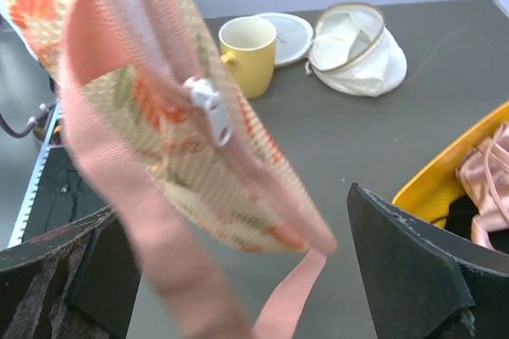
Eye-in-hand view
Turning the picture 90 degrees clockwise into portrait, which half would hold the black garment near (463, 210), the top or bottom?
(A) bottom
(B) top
A
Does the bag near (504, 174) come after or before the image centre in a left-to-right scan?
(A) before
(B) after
B
